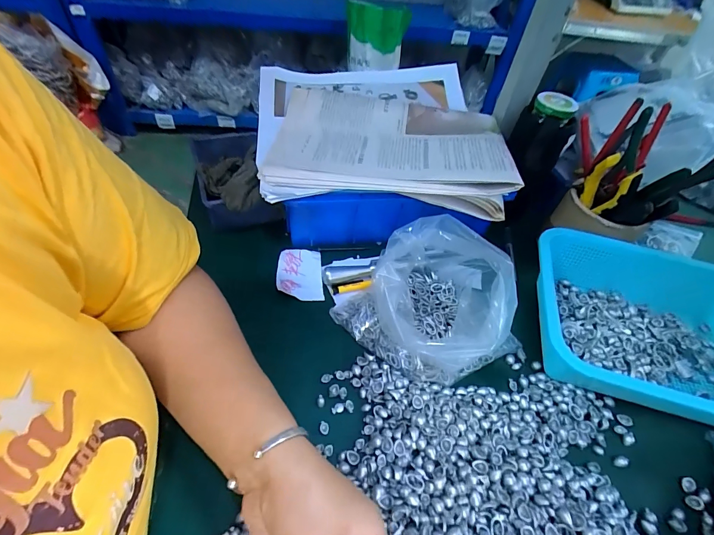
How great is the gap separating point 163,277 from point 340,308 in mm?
192

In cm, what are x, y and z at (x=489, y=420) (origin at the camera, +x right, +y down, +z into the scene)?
(12.2, 14.2, 33.3)

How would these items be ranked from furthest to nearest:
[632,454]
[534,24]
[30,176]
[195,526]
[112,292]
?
[534,24]
[632,454]
[195,526]
[112,292]
[30,176]

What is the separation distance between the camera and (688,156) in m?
0.45

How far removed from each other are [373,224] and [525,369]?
268 mm

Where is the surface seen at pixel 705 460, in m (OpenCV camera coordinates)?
(0.332, 0.184, 0.343)

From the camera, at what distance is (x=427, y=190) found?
0.39 metres

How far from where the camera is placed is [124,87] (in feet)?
7.01

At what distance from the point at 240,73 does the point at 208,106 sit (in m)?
0.43

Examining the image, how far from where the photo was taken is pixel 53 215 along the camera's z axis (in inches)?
6.74

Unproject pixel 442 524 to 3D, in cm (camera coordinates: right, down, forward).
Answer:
(6.6, 19.7, 27.6)

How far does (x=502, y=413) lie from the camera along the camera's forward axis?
1.124ft

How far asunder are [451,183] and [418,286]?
0.12 metres

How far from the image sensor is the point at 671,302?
432mm

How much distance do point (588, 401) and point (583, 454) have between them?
51mm

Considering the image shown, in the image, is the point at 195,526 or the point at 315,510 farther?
the point at 195,526

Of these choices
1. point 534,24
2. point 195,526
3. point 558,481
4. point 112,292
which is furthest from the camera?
point 534,24

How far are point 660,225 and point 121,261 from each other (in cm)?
69.2

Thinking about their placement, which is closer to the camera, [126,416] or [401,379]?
[126,416]

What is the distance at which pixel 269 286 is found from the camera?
1.347 feet

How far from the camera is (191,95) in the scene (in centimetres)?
229.6

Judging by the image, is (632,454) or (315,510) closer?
(315,510)

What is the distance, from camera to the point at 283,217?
0.45 m
